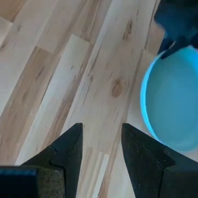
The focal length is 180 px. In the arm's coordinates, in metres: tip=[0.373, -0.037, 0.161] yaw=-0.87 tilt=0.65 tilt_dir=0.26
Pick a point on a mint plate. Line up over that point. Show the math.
Mint plate: pixel (181, 104)
Going straight down, the gripper lands at: (60, 138)
Gap right in the picture: about 0.236 m
Gap up in the picture: about 0.065 m
Picture right, in the arm's axes = (cos(yaw), sin(yaw)) = (cos(-0.87), sin(-0.87)) = (0.645, -0.764)
Picture up, in the arm's axes = (-sin(yaw), cos(yaw)) = (0.764, 0.645)
Move = gap right * picture right + gap up * picture up = 0.236 * (0.645, -0.764) + 0.065 * (0.764, 0.645) = (0.202, -0.138) m
New position = tip + move = (0.373, -0.037) + (0.202, -0.138) = (0.575, -0.175) m
Distance to move = sqrt(0.202^2 + (-0.138)^2) = 0.245 m
Lined up to begin with (within 0.02 m)? 0.245 >= 0.02, so no
